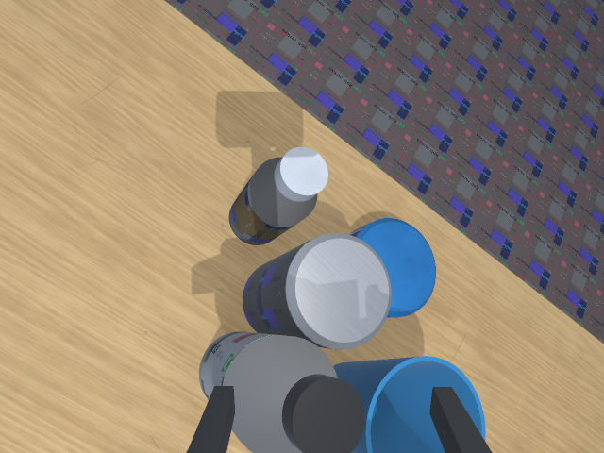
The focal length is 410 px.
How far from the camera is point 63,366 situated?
11.04 inches

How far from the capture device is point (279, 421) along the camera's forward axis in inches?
6.68

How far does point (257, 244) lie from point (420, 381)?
0.536ft

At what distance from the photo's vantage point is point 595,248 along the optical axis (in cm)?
152.1

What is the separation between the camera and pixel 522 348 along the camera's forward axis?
0.418m

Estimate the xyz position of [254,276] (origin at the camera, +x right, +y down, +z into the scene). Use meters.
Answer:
(-0.036, 0.038, 0.311)

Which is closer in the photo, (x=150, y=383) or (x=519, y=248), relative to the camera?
(x=150, y=383)

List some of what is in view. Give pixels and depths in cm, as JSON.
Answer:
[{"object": "cup", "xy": [406, 401], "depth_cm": 31.7}, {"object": "can", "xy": [321, 293], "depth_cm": 22.5}, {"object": "bottle", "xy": [276, 395], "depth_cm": 17.4}]

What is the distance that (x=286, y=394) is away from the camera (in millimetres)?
171

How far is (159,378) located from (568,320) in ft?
1.381

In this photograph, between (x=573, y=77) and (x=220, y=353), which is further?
(x=573, y=77)

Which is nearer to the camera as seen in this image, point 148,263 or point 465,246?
point 148,263

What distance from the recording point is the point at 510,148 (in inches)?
58.33

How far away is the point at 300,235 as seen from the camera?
36.1cm

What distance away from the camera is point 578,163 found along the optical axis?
5.222 feet

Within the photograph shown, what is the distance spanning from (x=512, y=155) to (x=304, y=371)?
153.8 centimetres

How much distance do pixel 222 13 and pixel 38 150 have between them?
41.53 inches

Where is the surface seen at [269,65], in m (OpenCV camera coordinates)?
(-0.096, -0.475, 1.212)
